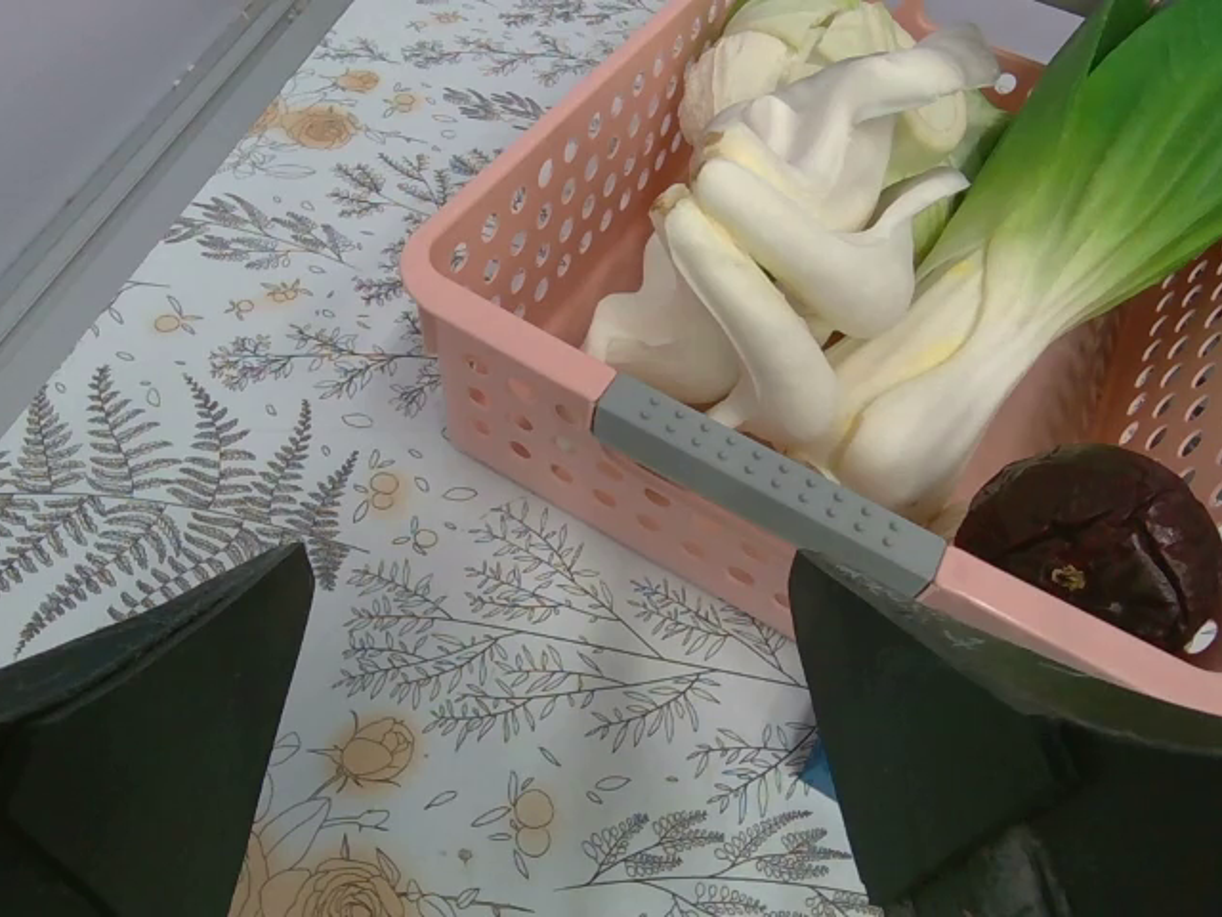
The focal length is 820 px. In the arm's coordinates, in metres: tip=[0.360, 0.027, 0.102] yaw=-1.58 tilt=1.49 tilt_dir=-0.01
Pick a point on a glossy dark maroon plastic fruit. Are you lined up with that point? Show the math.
Glossy dark maroon plastic fruit: pixel (1091, 524)
Spot straight below the gripper: (523, 729)
Error right in the image ≈ 0.116 m
Error up in the image ≈ 0.019 m
Image right, in the arm's axes = (cos(yaw), sin(yaw)) = (cos(-1.58), sin(-1.58)) = (-0.009, -1.000)
Image up, in the arm's axes = (-sin(yaw), cos(yaw)) = (1.000, -0.009)
Move = error right × image right + error up × image up = 0.116 × (-0.009, -1.000) + 0.019 × (1.000, -0.009) = (0.018, -0.116) m
New position = tip + move = (0.360, 0.027) + (0.018, -0.116) = (0.378, -0.089) m
Length of the move = √(0.018² + (-0.116)²) = 0.117 m
Lined up (within 0.02 m)? 0.117 ≥ 0.02, so no
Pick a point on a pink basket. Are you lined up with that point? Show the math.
Pink basket: pixel (1175, 381)
Spot straight below the gripper: (523, 729)
Error right in the image ≈ 0.199 m
Error up in the image ≈ 0.099 m
Image right, in the arm's axes = (cos(yaw), sin(yaw)) = (cos(-1.58), sin(-1.58)) = (-0.009, -1.000)
Image up, in the arm's axes = (-sin(yaw), cos(yaw)) = (1.000, -0.009)
Move = error right × image right + error up × image up = 0.199 × (-0.009, -1.000) + 0.099 × (1.000, -0.009) = (0.097, -0.200) m
New position = tip + move = (0.360, 0.027) + (0.097, -0.200) = (0.457, -0.173) m
Length of the move = √(0.097² + (-0.200)²) = 0.222 m
Lined up (within 0.02 m)? 0.222 ≥ 0.02, so no
